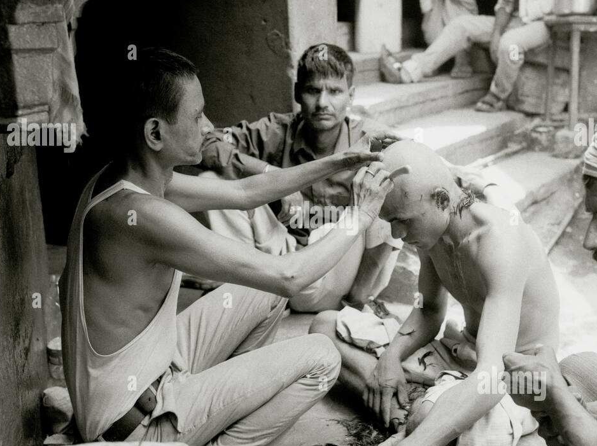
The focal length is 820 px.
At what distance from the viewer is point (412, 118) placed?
8.33 metres

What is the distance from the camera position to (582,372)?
3.09m

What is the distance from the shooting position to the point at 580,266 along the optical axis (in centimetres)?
682

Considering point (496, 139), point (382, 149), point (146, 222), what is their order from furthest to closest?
point (496, 139), point (382, 149), point (146, 222)

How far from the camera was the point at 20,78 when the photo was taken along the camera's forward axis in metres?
2.71

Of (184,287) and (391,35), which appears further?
(391,35)

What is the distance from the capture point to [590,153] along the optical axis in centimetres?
254

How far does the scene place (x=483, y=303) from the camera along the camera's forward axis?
337 cm

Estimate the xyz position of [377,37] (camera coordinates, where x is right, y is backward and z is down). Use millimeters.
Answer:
(900, -9304, -2107)

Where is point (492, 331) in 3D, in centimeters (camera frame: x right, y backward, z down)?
(73, -304, 41)

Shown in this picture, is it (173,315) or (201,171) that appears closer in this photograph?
(173,315)

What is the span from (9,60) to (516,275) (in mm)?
1968

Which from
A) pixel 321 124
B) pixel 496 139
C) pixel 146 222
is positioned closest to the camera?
pixel 146 222

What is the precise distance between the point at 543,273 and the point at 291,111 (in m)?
2.68

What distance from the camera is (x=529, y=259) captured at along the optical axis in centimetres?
322

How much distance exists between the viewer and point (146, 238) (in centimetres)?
289

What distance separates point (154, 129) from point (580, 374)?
6.14 feet

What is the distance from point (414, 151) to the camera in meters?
3.25

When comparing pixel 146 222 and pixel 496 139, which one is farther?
pixel 496 139

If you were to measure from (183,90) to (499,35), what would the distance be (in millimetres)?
7069

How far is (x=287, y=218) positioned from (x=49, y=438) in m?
2.22

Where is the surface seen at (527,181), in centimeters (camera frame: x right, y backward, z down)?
(218, -772, -40)

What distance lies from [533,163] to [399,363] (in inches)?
208
